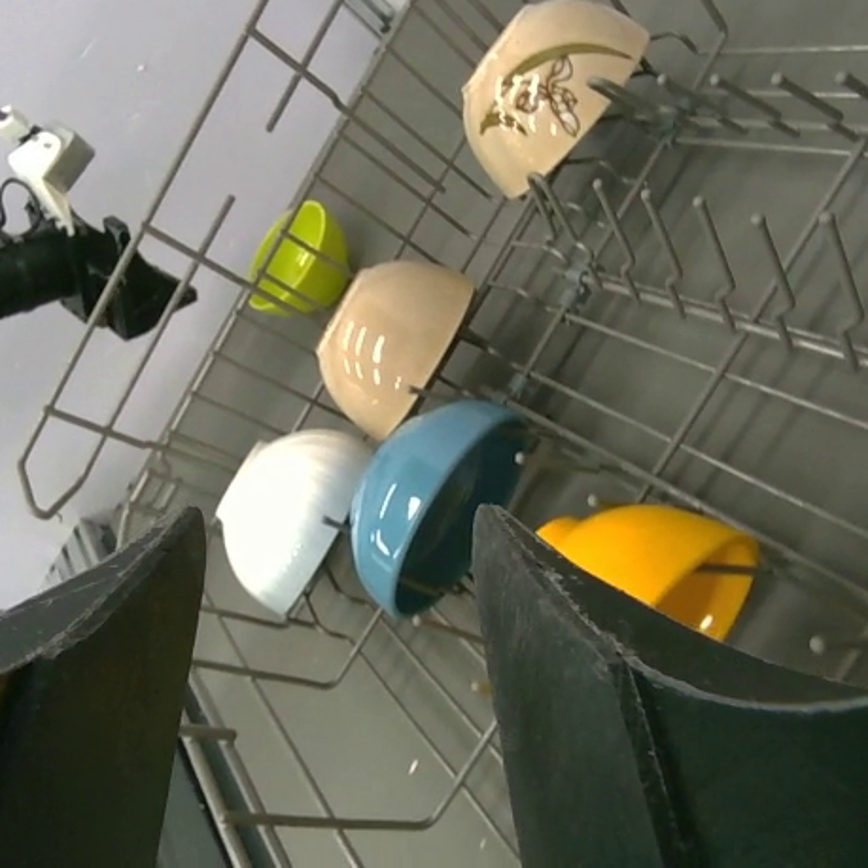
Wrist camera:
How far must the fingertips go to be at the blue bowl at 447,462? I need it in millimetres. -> 176 millimetres
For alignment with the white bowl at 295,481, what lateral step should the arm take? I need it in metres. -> left: 0.030 metres
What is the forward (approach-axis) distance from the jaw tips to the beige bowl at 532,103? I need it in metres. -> 0.307 metres
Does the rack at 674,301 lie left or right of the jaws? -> right
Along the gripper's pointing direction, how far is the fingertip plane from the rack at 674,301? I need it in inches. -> 7.9 inches
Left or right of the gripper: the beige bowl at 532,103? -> right
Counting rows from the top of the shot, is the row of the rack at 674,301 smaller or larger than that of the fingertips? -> smaller
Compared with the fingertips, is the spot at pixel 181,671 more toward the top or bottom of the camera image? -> bottom
